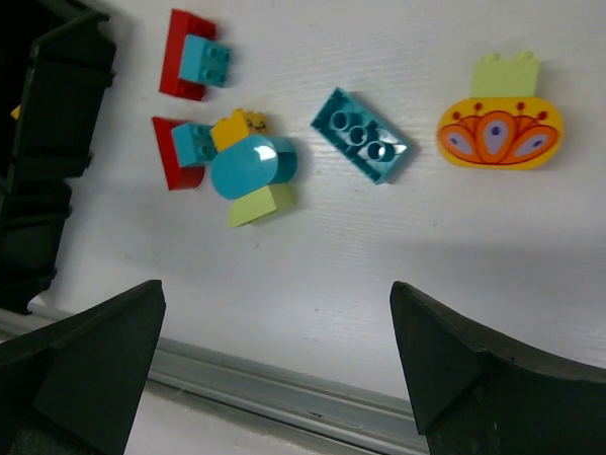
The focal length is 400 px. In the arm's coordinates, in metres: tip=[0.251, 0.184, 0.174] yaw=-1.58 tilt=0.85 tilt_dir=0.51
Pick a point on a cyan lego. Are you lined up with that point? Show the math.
Cyan lego: at (368, 141)
Going straight down, the gripper lands at: (393, 236)
Error right in the image ≈ -0.013 m
Error up in the image ≈ 0.066 m
Image right, in the arm's axes = (cos(yaw), sin(yaw)) = (cos(-1.58), sin(-1.58)) = (-0.009, -1.000)
Image up, in the arm's axes = (-sin(yaw), cos(yaw)) = (1.000, -0.009)
Move = error right × image right + error up × image up = -0.013 × (-0.009, -1.000) + 0.066 × (1.000, -0.009) = (0.066, 0.012) m
Target = tip + move = (0.251, 0.184) + (0.066, 0.012) = (0.317, 0.196) m
Distance to move = √(0.066² + 0.012²) = 0.067 m
Lined up (within 0.02 m)? 0.067 ≥ 0.02, so no
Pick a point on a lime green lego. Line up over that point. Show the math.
Lime green lego: at (499, 78)
Going straight down, the gripper lands at: (393, 236)
Error right in the image ≈ 0.063 m
Error up in the image ≈ 0.095 m
Image right, in the arm's axes = (cos(yaw), sin(yaw)) = (cos(-1.58), sin(-1.58)) = (-0.009, -1.000)
Image up, in the arm's axes = (-sin(yaw), cos(yaw)) = (1.000, -0.009)
Move = error right × image right + error up × image up = 0.063 × (-0.009, -1.000) + 0.095 × (1.000, -0.009) = (0.094, -0.064) m
Target = tip + move = (0.251, 0.184) + (0.094, -0.064) = (0.345, 0.120) m
Distance to move = √(0.094² + (-0.064)²) = 0.114 m
Already lined up (within 0.02 m)? 0.114 ≥ 0.02, so no
